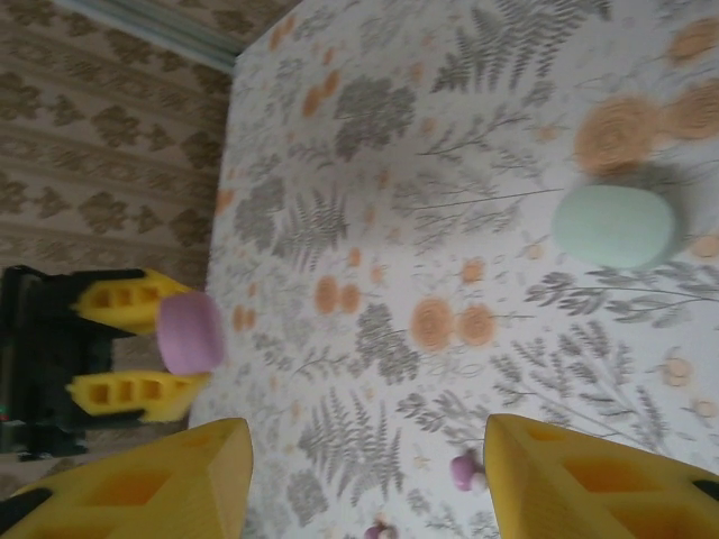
Distance of the surface at 534,134 relative to the surface at 472,54?
9.6 cm

Which one is less deep in the scene, the surface at 534,134 or the surface at 329,113?
the surface at 534,134

checking depth order, the surface at 132,363 or the surface at 485,39 nearer the camera?
the surface at 485,39

How much further away from here is the surface at 355,228 than the surface at 472,54?
9.1 cm

